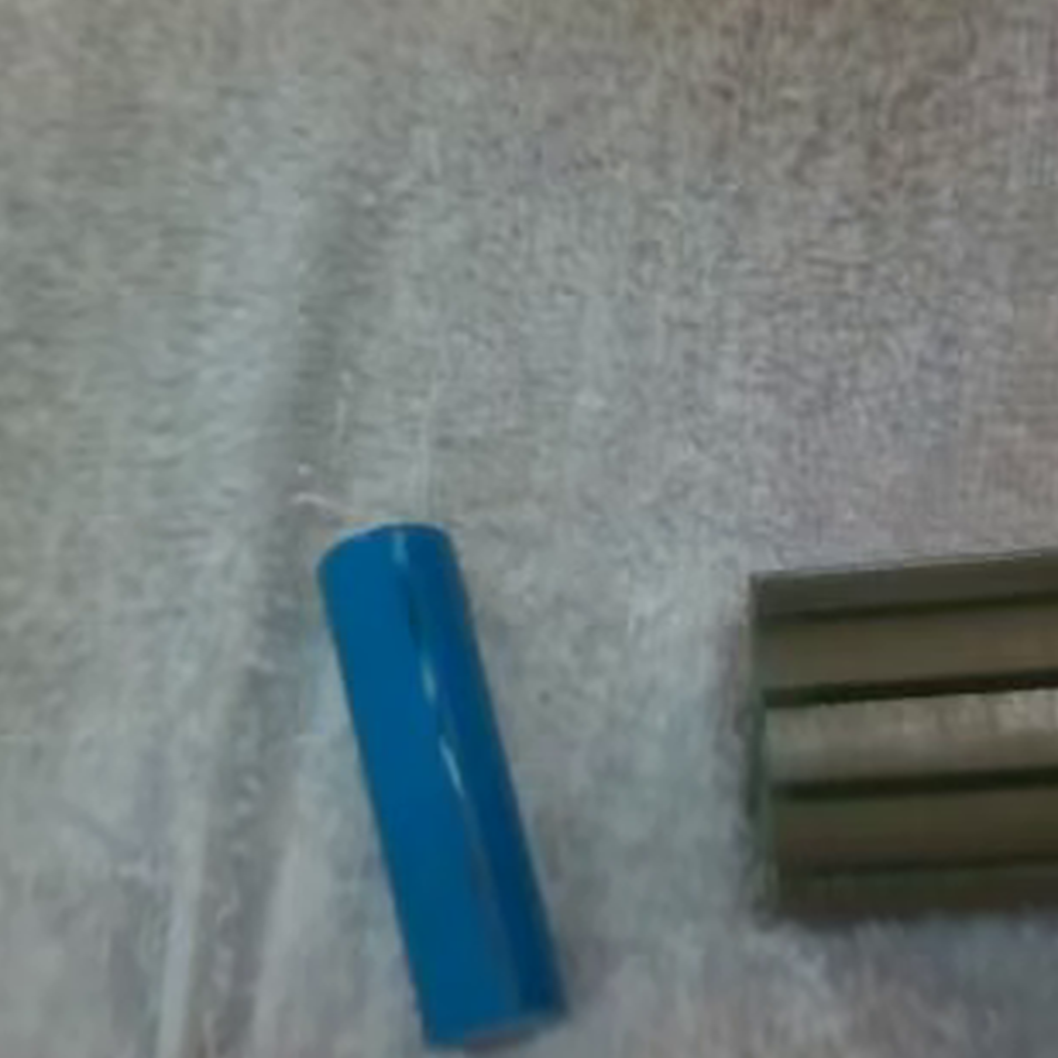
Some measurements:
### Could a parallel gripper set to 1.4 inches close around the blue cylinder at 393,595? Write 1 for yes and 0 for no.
1

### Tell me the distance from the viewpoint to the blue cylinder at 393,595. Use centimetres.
26.3 centimetres

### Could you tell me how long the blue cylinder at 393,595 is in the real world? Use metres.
0.066 metres

